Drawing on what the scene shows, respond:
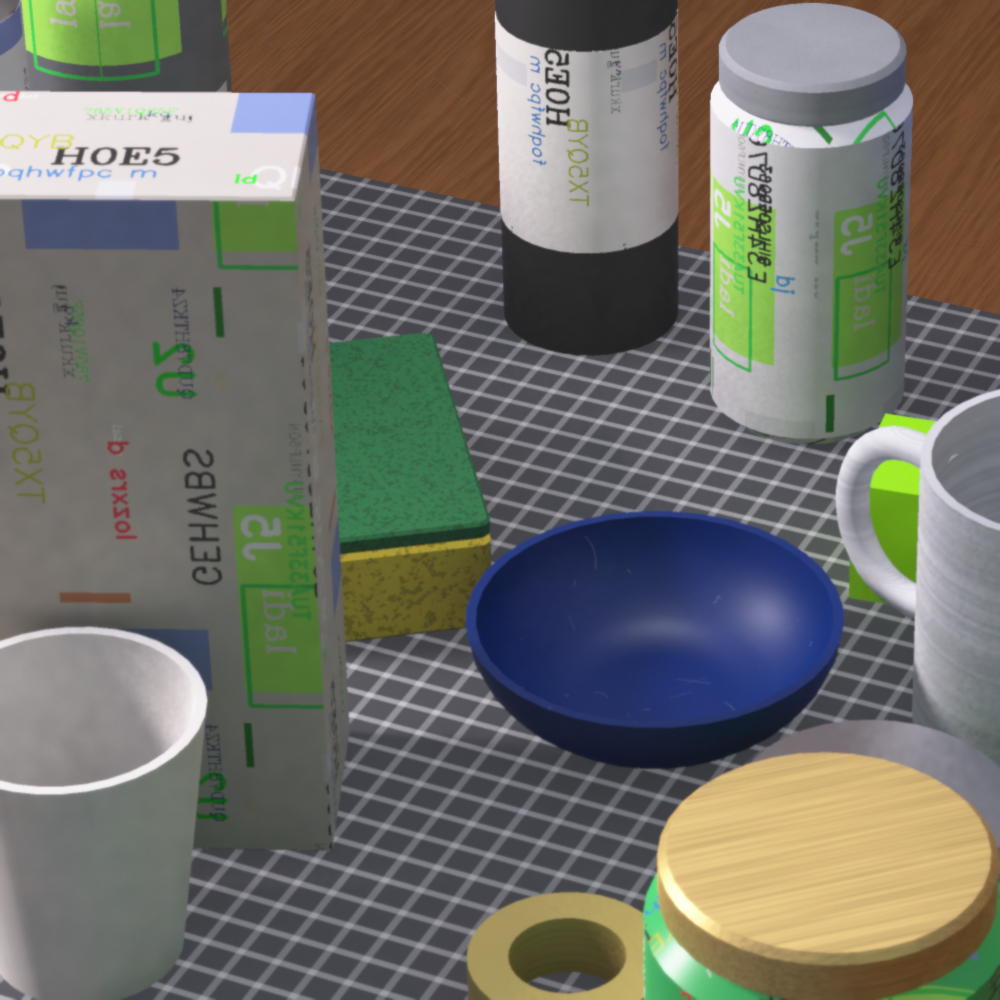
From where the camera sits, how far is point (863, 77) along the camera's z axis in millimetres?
1353

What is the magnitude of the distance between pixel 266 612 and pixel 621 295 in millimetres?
295

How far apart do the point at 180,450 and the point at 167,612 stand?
5.4 centimetres

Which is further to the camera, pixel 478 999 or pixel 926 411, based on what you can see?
pixel 926 411

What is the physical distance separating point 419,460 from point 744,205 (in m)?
0.133

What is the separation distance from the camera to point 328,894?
4.052ft

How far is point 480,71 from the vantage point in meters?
3.127

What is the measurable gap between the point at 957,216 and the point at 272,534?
179.5cm

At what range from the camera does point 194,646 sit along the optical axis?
121.4 centimetres

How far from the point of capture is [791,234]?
4.513 ft

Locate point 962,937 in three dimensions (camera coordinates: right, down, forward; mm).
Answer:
(106, 101, 1005)

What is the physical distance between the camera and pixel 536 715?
49.36 inches

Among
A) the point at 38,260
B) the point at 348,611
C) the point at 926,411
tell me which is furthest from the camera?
the point at 926,411

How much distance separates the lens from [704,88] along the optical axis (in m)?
3.097

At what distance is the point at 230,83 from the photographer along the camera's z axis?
1.514 metres

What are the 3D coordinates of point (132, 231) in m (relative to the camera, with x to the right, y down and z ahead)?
(-0.096, -0.070, 1.141)

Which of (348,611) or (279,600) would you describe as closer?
(279,600)
